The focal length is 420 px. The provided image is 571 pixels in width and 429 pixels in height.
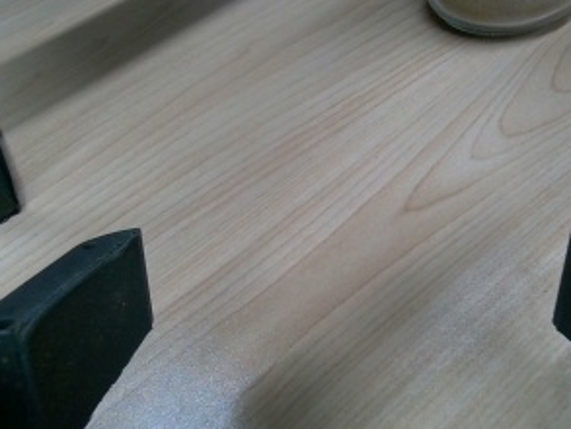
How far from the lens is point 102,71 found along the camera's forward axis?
198 millimetres

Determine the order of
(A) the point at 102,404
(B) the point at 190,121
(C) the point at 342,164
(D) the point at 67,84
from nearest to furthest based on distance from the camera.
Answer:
(A) the point at 102,404
(C) the point at 342,164
(B) the point at 190,121
(D) the point at 67,84

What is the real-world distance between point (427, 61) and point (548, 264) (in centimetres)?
8.6

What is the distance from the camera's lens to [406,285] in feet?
0.325

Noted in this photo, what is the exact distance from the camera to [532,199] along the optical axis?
10.5cm

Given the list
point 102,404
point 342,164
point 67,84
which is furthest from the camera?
point 67,84

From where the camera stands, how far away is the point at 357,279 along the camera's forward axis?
4.06 inches

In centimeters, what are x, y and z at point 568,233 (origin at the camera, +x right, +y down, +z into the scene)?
(6.8, 0.4, 9.7)

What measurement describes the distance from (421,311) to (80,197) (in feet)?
0.380

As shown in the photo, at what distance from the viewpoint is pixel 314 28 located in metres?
0.179

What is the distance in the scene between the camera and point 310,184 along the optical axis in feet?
0.411

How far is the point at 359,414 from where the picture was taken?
0.278ft

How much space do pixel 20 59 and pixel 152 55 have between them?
0.082m

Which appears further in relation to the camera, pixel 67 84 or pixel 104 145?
pixel 67 84

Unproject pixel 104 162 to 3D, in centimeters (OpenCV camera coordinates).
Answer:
(-6.5, -1.8, 15.5)

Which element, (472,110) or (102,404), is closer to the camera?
(102,404)

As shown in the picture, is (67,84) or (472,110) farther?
(67,84)

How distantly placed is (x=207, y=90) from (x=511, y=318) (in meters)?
0.133

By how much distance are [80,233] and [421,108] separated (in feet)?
0.378

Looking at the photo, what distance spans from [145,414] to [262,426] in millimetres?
28

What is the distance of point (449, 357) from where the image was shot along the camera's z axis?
3.43 inches

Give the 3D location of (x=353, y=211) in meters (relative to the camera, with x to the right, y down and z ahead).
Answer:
(0.019, -0.001, 0.116)

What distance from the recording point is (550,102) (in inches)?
4.86
